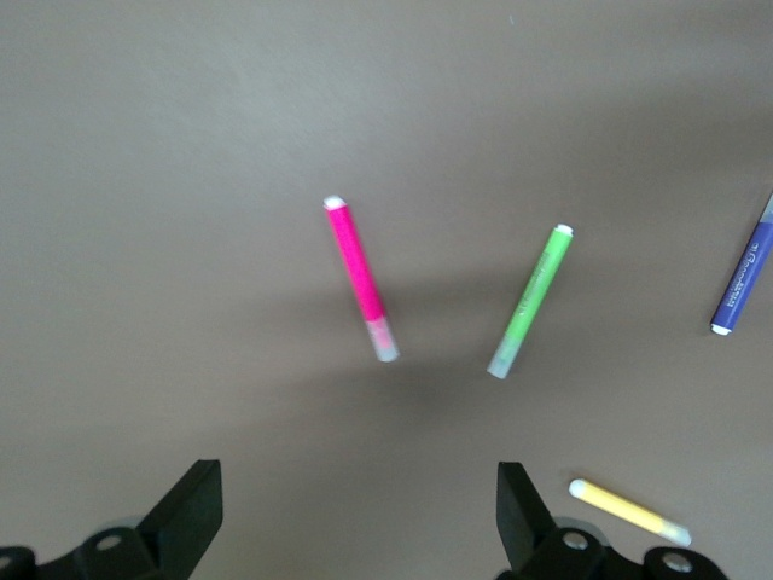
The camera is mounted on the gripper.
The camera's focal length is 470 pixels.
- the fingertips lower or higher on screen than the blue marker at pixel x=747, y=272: lower
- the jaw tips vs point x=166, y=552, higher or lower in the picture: higher
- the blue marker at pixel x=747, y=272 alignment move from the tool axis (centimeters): right 30.5, then up 6.2
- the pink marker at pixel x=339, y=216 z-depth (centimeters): 34.7
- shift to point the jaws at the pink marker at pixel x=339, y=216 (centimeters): left 2.7, then up 10.4
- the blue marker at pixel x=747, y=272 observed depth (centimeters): 38.3
